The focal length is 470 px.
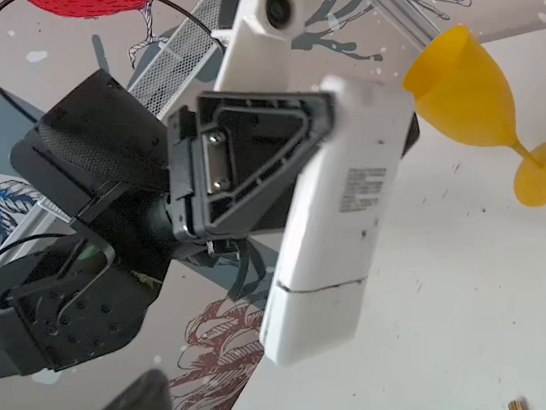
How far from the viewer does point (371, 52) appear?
2.714 ft

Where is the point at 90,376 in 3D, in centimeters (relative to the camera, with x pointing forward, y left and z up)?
(82.7, 24.2, -22.2)

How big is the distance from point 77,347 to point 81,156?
0.114 m

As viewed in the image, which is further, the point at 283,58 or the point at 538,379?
the point at 538,379

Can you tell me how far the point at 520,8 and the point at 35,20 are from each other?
68.7 cm

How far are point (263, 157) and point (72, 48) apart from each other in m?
0.603

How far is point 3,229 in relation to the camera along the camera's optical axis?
77.5 cm

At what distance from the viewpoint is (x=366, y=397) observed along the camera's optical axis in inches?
20.41

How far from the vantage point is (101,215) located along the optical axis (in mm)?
326

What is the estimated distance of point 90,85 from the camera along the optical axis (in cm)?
30.7

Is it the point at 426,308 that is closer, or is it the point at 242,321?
the point at 426,308

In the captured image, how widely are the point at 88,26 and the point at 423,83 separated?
1.754 ft

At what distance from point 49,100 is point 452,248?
590 mm

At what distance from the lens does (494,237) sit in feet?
1.470

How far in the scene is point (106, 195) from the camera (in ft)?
1.030

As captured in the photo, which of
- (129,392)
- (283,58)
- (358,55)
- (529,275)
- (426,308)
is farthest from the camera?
(358,55)

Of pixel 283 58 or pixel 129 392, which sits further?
pixel 283 58

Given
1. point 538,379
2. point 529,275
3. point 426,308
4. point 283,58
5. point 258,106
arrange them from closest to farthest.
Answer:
point 258,106 < point 283,58 < point 538,379 < point 529,275 < point 426,308

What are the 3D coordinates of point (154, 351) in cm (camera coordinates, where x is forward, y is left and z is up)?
(83.7, 16.2, -20.0)

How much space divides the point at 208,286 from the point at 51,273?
488 millimetres

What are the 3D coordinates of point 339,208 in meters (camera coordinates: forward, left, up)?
(0.217, -0.031, -0.001)

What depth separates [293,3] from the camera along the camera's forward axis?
0.277 m

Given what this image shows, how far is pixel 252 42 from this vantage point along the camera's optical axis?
278 mm
